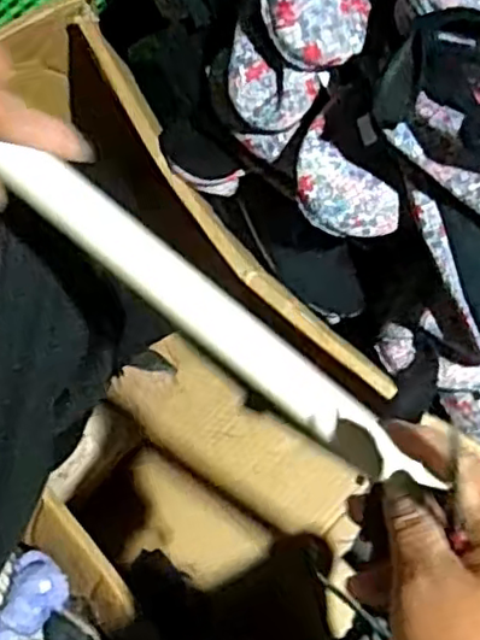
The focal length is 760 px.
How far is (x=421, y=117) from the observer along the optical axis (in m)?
0.481

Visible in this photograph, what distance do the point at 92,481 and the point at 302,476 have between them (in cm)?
22.1

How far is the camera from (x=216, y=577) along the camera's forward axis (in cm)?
77.4

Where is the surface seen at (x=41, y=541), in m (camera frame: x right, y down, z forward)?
(-0.145, 0.163, 0.554)

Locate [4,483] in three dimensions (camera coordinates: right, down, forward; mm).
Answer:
(-143, 100, 461)

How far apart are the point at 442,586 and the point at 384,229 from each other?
340 millimetres

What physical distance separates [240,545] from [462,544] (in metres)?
0.534

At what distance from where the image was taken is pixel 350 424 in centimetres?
37.3

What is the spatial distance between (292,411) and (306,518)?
1.487 feet

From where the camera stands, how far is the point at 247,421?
32.75 inches

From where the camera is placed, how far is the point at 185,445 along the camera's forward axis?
2.672 feet

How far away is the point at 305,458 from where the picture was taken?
0.813 m

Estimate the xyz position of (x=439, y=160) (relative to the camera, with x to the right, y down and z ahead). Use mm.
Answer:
(131, -104, 505)

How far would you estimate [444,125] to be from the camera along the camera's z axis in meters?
0.474

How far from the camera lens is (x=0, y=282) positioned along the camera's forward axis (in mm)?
428

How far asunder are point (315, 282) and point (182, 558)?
31.5 centimetres

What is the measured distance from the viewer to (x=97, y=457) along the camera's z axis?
2.387 ft
